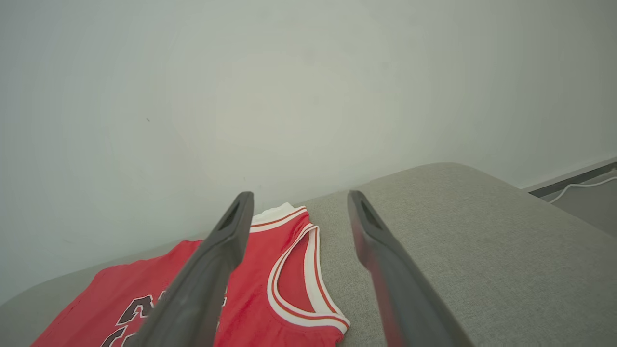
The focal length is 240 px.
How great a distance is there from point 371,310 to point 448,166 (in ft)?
1.151

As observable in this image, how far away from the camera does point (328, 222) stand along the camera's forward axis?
0.376 metres

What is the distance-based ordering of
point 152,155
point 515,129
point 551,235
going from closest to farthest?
point 551,235 < point 152,155 < point 515,129

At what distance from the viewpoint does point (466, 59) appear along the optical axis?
1.826ft

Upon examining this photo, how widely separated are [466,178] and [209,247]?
0.460 metres

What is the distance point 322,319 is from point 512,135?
0.752 metres

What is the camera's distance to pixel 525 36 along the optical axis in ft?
1.809

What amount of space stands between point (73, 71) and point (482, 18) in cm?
91.2

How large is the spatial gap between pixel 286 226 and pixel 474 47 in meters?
0.602

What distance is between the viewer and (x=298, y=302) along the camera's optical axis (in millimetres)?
255

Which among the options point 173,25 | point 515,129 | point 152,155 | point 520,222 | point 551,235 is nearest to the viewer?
point 551,235

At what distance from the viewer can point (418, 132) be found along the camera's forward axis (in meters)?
0.616

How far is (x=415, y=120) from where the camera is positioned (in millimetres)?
602

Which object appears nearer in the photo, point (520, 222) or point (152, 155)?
point (520, 222)

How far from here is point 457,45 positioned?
54.2cm

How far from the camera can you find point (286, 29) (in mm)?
493

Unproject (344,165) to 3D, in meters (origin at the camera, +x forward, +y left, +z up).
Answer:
(0.627, -0.098, 0.019)

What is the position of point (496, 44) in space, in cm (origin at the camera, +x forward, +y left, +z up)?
(55.2, -45.7, 31.0)

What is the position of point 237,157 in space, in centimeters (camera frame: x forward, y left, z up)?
(58.6, 17.2, 3.7)

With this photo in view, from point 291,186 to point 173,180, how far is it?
0.295 m

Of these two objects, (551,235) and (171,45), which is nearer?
(551,235)

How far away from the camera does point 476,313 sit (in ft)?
0.684
